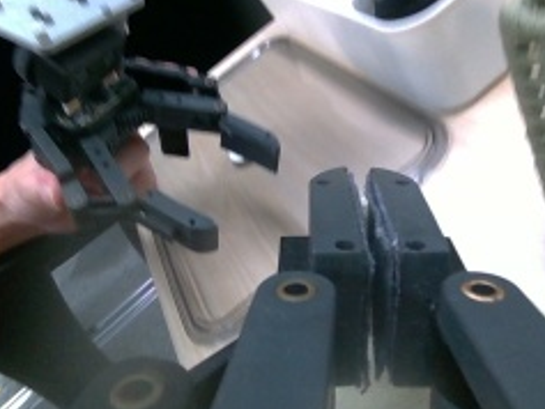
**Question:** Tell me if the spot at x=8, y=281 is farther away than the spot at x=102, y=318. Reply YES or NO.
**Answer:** NO

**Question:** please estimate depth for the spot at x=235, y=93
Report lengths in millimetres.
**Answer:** 493 mm

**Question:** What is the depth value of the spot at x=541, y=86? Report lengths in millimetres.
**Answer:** 163 mm

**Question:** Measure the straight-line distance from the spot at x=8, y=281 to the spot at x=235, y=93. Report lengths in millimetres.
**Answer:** 256 mm

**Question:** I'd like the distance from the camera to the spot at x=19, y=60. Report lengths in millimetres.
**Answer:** 253 mm

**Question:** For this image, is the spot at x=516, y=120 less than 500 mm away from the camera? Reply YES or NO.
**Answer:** YES

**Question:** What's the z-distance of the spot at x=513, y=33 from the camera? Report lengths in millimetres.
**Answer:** 155 mm

